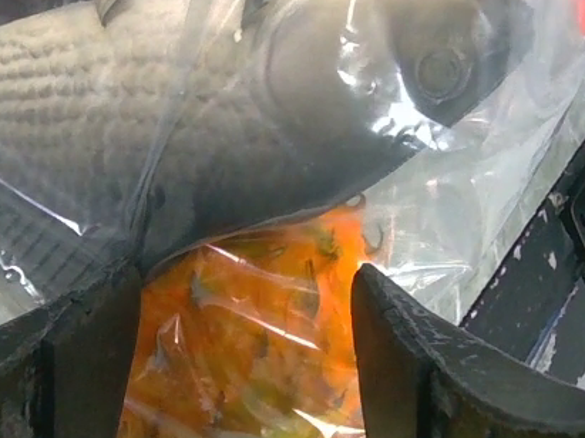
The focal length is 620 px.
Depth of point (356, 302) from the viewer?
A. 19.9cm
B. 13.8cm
B
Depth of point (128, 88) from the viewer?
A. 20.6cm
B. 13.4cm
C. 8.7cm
B
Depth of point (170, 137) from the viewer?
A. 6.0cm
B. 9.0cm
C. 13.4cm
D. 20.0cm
C
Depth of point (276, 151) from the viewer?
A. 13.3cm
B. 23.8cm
A
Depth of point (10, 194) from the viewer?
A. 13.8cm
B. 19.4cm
A
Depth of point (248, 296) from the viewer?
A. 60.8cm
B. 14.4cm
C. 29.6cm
B
